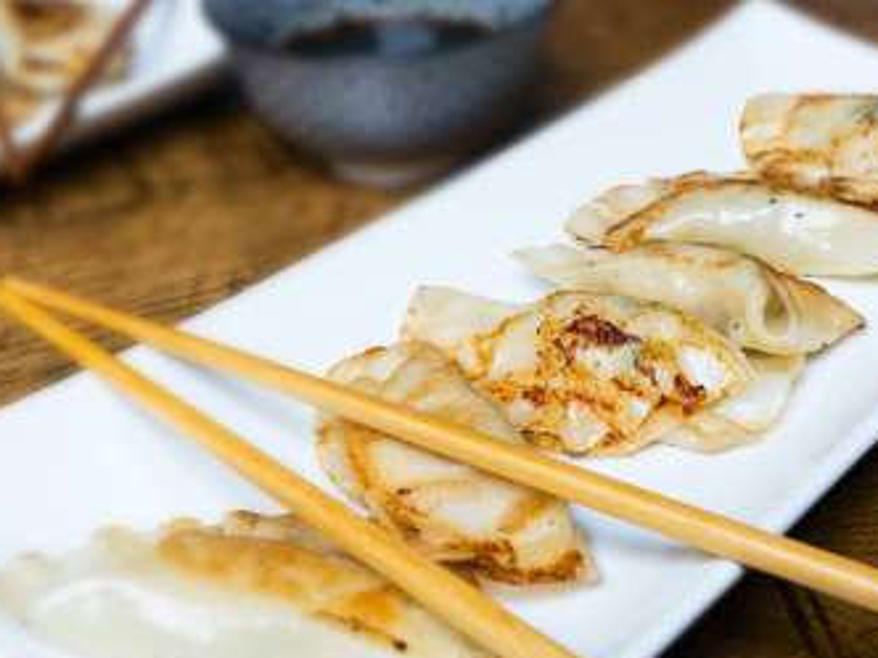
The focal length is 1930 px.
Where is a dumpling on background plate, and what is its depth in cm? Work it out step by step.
Pixel: (591, 368)
Endpoints: (403, 329), (778, 408)
Span in the image = √((778 − 403)² + (408 − 329)²) = 383 px
Real span ≈ 9.2 cm
Depth = focal length × real span / span in the image = 1930 × 9.2 / 383 = 46.4 cm
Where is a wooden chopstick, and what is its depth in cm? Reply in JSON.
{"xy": [567, 476], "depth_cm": 39.8}
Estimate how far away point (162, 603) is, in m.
0.391
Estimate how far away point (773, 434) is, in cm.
44.7
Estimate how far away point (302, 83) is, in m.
0.579
